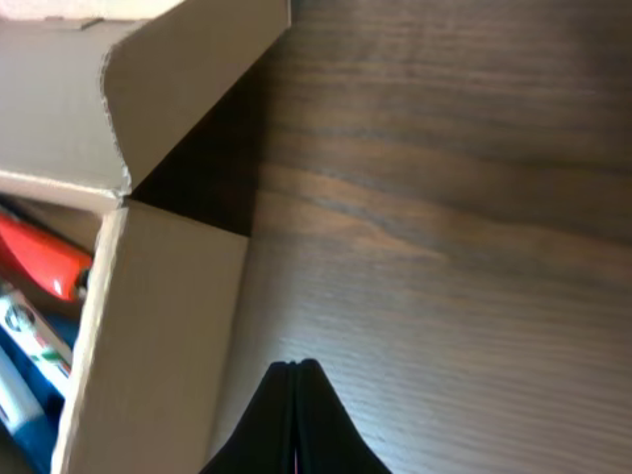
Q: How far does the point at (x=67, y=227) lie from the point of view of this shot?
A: ~23.6 cm
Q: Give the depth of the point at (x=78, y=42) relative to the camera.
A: ~20.5 cm
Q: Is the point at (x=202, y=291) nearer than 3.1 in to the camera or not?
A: No
